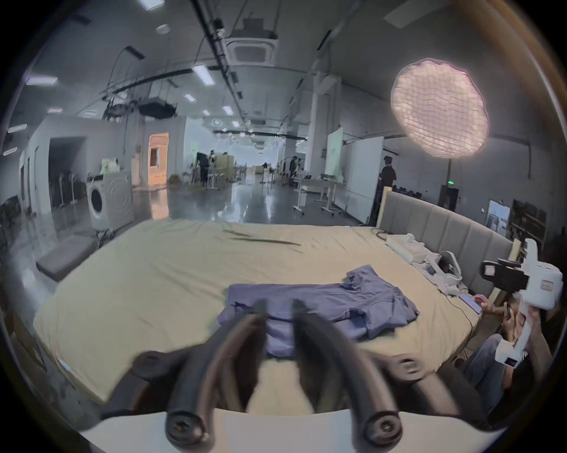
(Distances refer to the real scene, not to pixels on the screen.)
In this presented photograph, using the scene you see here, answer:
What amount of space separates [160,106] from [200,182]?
3.491m

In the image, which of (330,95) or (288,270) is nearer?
(288,270)

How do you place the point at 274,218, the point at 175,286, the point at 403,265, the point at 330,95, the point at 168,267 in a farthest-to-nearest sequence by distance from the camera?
1. the point at 330,95
2. the point at 274,218
3. the point at 403,265
4. the point at 168,267
5. the point at 175,286

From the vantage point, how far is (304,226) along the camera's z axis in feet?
3.883

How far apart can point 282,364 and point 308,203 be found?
4.464m

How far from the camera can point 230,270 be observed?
60.5 cm

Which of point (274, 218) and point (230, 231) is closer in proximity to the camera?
point (230, 231)

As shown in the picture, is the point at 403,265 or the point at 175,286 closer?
the point at 175,286

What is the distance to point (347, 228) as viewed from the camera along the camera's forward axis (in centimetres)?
124.6

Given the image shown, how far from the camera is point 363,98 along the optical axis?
17.314 feet

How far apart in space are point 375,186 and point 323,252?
2.532 m

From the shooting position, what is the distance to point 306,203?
4.479 meters

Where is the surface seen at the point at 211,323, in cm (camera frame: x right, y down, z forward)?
(-19.0, 25.1, 36.6)

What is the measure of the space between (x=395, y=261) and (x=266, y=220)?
2307 millimetres

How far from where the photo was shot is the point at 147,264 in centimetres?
53.2

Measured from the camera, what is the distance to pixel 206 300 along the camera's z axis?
43.8 centimetres

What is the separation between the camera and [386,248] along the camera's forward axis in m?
0.958

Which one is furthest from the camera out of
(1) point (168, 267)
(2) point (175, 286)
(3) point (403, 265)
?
(3) point (403, 265)

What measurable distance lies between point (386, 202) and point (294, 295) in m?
1.220

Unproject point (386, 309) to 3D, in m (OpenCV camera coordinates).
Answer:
(0.347, 0.280, 0.455)

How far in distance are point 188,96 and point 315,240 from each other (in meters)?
7.441

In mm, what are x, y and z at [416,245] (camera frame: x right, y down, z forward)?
(818, 114, 821)

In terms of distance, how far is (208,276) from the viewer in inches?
21.57
